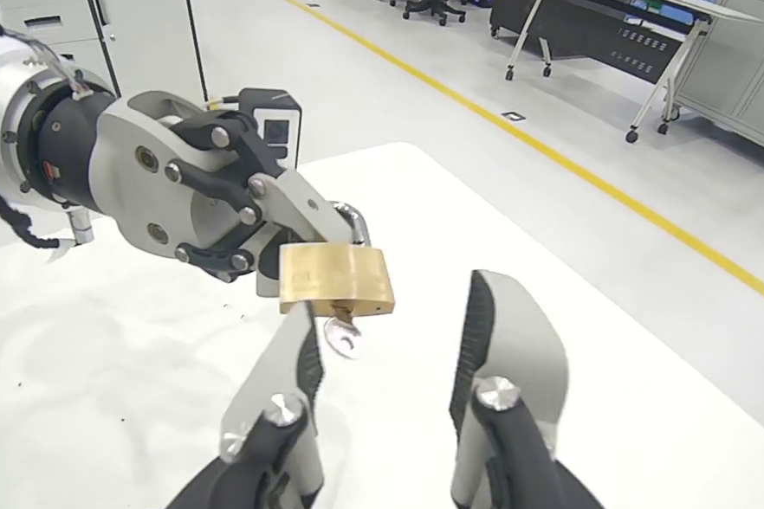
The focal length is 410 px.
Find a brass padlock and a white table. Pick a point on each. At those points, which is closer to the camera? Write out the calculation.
Brass padlock: at (336, 278), depth ≈ 17.4 cm
White table: at (592, 353), depth ≈ 38.7 cm
Depths: 17.4 < 38.7
Closer to the camera: brass padlock
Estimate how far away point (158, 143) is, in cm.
16.7
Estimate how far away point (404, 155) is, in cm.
61.1
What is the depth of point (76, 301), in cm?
39.7
